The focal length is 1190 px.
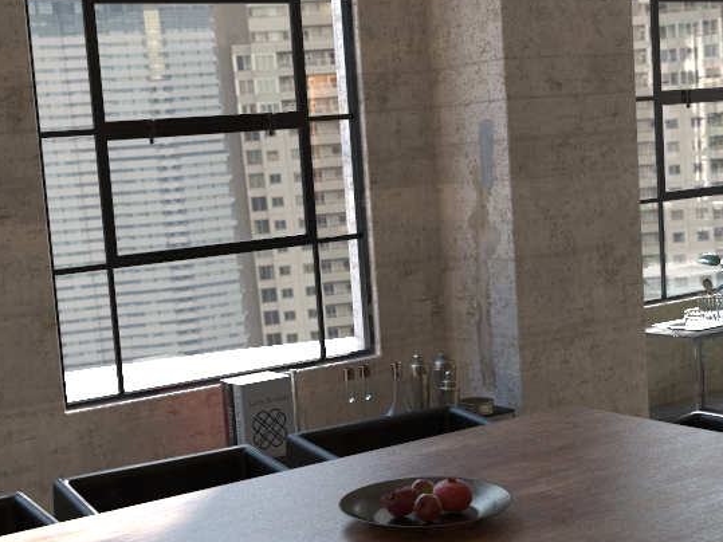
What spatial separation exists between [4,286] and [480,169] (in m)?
2.50

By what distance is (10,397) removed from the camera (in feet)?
16.9

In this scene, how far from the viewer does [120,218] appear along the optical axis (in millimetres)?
5520

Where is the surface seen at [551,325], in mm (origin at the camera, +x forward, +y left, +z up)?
(6254, -977, -283)

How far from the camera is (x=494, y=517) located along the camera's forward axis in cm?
300

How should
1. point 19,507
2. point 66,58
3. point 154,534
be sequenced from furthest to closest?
point 66,58 > point 19,507 > point 154,534

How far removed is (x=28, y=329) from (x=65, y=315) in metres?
0.22

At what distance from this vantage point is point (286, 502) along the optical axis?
3.23 metres

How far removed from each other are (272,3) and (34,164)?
5.02ft

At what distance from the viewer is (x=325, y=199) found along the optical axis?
244 inches

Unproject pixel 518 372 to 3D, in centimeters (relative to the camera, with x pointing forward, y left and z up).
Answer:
(616, -80, -52)

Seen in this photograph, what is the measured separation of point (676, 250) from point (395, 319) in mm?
2289

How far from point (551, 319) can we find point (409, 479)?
3.15 m

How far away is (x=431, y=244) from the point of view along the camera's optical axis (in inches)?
256

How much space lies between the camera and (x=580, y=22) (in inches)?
247

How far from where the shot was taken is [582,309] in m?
6.37

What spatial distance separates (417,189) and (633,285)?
4.20 ft

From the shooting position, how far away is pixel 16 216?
16.9 ft

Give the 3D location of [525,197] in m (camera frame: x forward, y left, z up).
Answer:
(6.11, -0.82, 0.37)

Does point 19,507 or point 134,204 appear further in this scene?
point 134,204

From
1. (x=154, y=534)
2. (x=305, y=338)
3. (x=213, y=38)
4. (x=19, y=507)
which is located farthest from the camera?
(x=305, y=338)

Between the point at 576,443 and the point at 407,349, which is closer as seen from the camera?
the point at 576,443

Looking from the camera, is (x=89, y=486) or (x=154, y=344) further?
(x=154, y=344)
